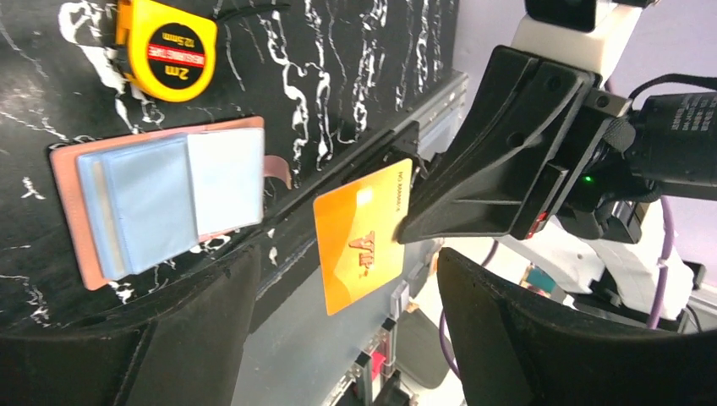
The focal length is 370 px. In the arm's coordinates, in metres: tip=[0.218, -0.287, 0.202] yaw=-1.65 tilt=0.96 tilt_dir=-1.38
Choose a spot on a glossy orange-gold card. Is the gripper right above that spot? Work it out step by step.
Glossy orange-gold card: pixel (359, 211)
Going straight down, the gripper lands at: (118, 133)
Offset right in the image ~ 0.023 m
Offset up in the image ~ 0.001 m
Image right, in the arm's axes = (cos(yaw), sin(yaw)) = (cos(-1.65), sin(-1.65)) = (-0.079, -0.997)
Image up, in the arm's axes = (-sin(yaw), cos(yaw)) = (0.997, -0.079)
Move = offset right * image right + offset up * image up = 0.023 * (-0.079, -0.997) + 0.001 * (0.997, -0.079) = (-0.001, -0.023) m
Goal = tip + move = (0.218, -0.287) + (-0.001, -0.023) = (0.217, -0.310) m
Length of the move = sqrt((-0.001)**2 + (-0.023)**2) = 0.023 m
Lined up (within 0.02 m)? 0.023 >= 0.02, so no
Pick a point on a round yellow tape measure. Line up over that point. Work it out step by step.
Round yellow tape measure: pixel (165, 40)
Going straight down, the gripper lands at: (118, 133)
Offset right in the image ~ 0.038 m
Offset up in the image ~ 0.052 m
Image right, in the arm's axes = (cos(yaw), sin(yaw)) = (cos(-1.65), sin(-1.65)) = (-0.079, -0.997)
Image up, in the arm's axes = (-sin(yaw), cos(yaw)) = (0.997, -0.079)
Move = offset right * image right + offset up * image up = 0.038 * (-0.079, -0.997) + 0.052 * (0.997, -0.079) = (0.049, -0.042) m
Goal = tip + move = (0.218, -0.287) + (0.049, -0.042) = (0.267, -0.329) m
Length of the move = sqrt(0.049**2 + (-0.042)**2) = 0.065 m
Lined up to begin with (within 0.02 m)? 0.065 >= 0.02, so no
